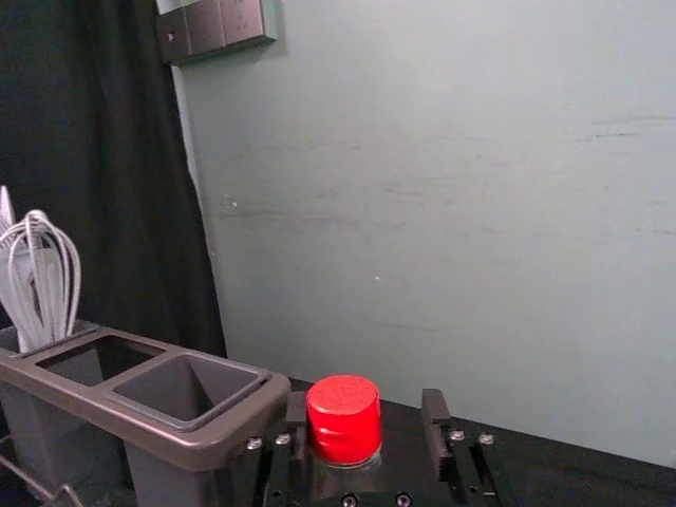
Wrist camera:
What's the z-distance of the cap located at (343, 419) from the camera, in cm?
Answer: About 15.9 cm
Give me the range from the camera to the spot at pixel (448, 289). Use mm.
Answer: About 709 mm
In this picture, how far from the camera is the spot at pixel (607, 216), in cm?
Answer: About 57.0 cm
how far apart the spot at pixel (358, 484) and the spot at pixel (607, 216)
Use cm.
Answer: About 56.3 cm
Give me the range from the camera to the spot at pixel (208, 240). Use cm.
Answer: About 95.8 cm
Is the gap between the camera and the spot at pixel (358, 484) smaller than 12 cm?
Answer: No
